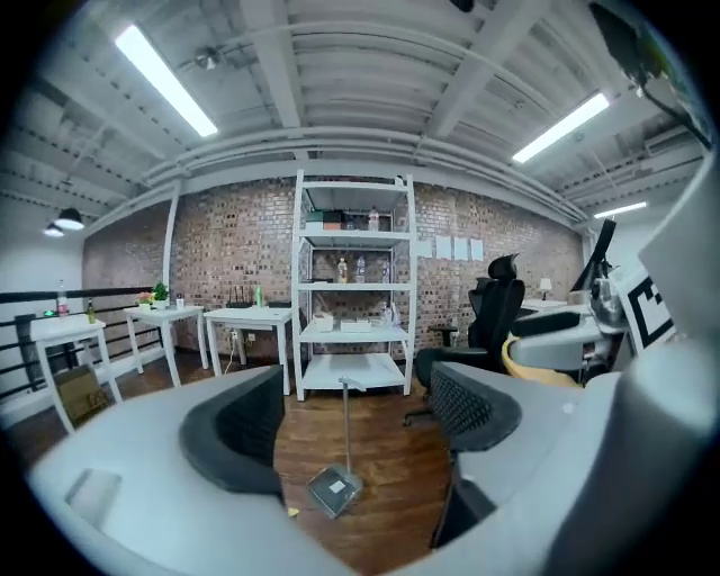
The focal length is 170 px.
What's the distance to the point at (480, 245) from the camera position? ~2102mm
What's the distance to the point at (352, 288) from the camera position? ~1297mm
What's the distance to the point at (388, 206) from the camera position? ~1723mm
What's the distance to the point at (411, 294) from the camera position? ~1345mm
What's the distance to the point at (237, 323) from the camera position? ~1280mm
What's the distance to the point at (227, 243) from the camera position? ~1759mm
